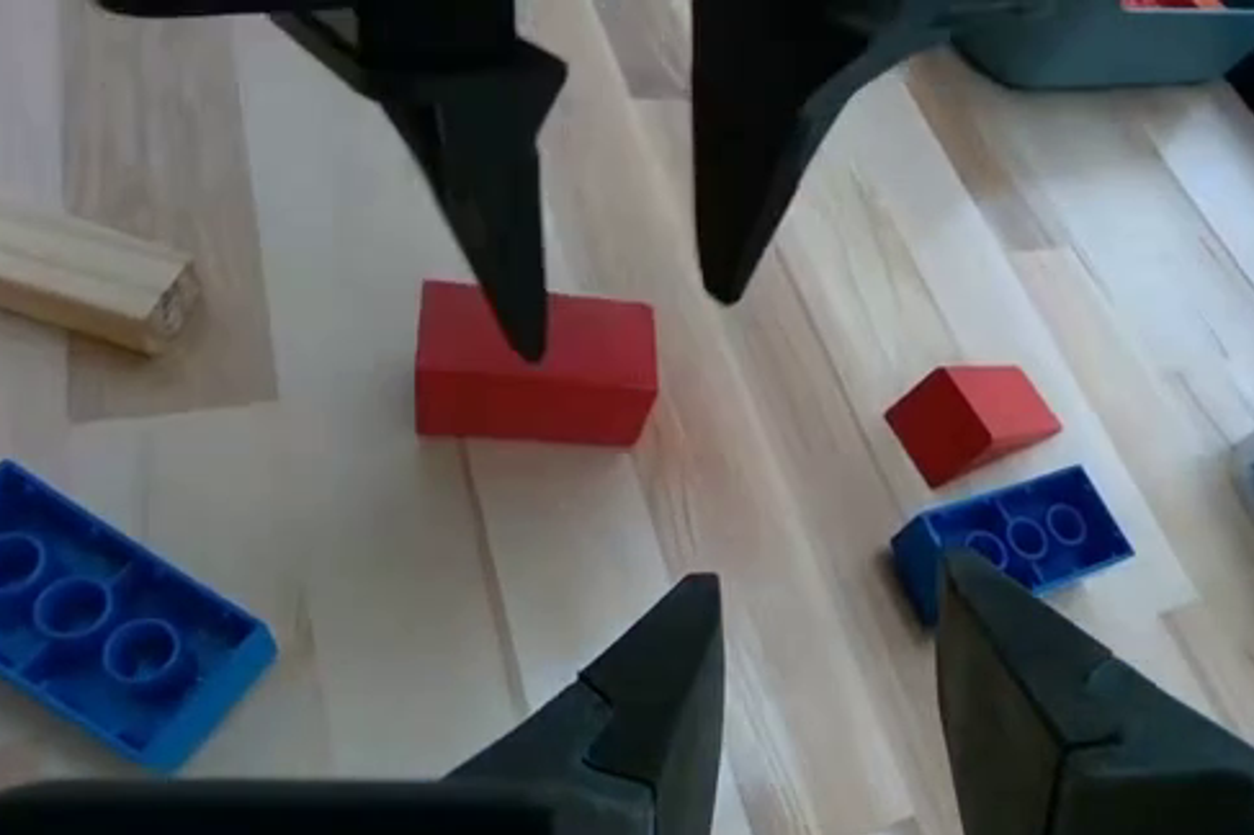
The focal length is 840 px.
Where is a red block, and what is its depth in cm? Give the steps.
Position in the image: (575, 400)
Edges: (419, 357), (655, 371)
Apparent size = √((655 - 419)² + (371 - 357)²) = 236 px
Actual size ≈ 5.8 cm
Depth = focal length · actual size / apparent size = 840 · 5.8 / 236 = 20.6 cm
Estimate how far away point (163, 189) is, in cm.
23.5
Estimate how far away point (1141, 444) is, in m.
0.30
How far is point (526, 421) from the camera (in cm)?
22.2
